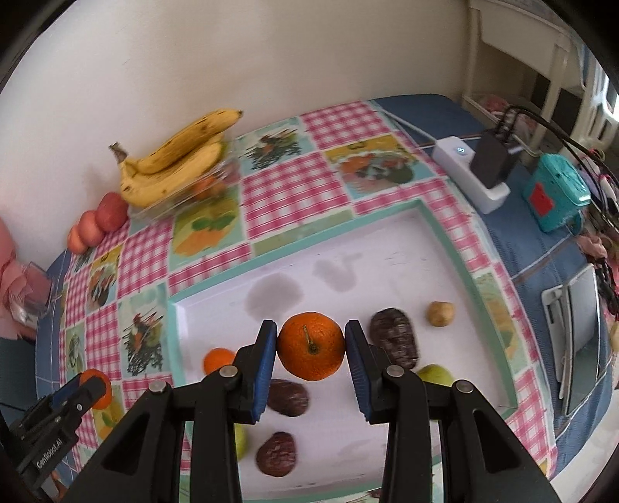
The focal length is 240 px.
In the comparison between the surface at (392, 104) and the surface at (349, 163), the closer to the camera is the surface at (349, 163).
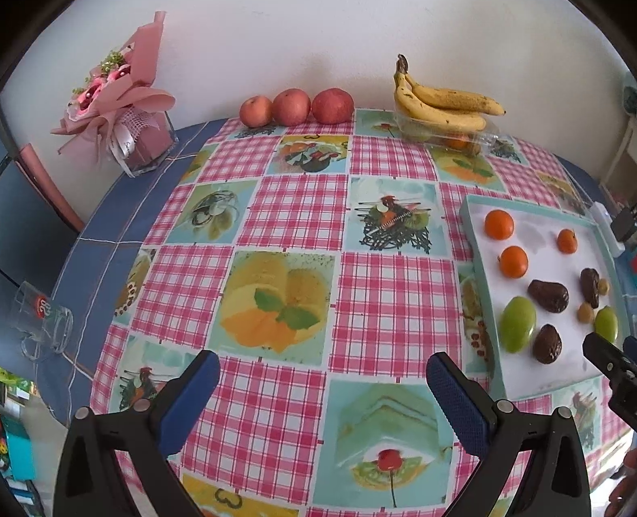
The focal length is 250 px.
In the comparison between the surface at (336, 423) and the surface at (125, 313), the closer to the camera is the surface at (336, 423).
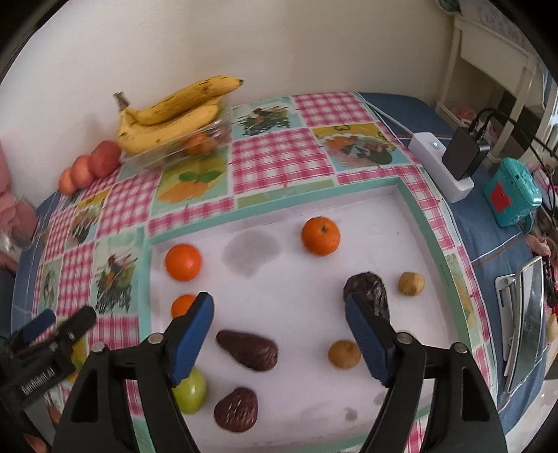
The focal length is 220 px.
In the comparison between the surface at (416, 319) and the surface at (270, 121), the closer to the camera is the surface at (416, 319).
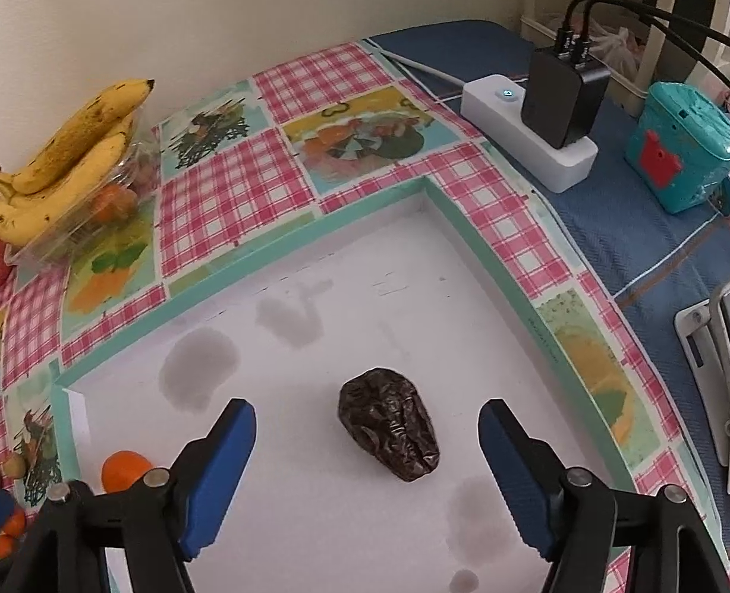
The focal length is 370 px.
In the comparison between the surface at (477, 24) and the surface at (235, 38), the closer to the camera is the surface at (235, 38).
